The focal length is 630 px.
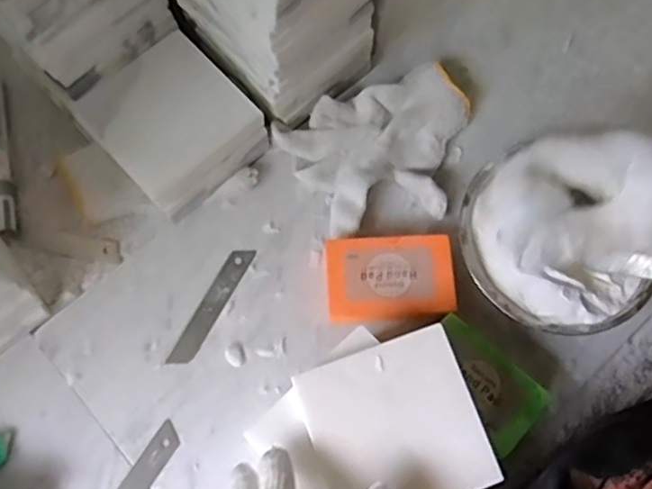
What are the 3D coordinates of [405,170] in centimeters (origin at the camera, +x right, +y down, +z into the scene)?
(6.5, -6.0, 50.9)

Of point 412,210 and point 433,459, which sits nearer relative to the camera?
point 433,459

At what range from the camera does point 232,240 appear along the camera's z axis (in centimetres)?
50.6

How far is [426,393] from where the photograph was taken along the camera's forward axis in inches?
15.31

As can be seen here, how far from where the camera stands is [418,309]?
0.46 meters

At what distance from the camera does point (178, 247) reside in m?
0.50

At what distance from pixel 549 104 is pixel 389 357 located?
11.25 inches

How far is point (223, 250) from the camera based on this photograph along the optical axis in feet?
1.65

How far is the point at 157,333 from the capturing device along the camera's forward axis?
1.582ft

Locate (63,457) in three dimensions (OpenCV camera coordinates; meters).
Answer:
(-0.184, 0.150, 0.460)

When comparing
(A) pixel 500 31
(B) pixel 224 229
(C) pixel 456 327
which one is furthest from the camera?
(A) pixel 500 31

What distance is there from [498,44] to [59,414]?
0.47 metres

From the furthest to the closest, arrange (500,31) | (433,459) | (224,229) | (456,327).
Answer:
(500,31) > (224,229) > (456,327) > (433,459)

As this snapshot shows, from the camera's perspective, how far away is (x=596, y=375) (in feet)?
1.57

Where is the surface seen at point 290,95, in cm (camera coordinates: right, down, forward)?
(-2.6, -11.3, 48.0)

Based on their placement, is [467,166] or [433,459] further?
[467,166]

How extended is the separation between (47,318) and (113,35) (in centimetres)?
21.5

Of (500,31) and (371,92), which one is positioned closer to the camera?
(371,92)

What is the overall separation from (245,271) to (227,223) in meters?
0.04

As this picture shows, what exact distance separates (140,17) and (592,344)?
423 mm

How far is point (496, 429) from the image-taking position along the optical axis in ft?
1.45

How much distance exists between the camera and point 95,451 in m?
0.46

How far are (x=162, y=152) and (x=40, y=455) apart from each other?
0.23 metres
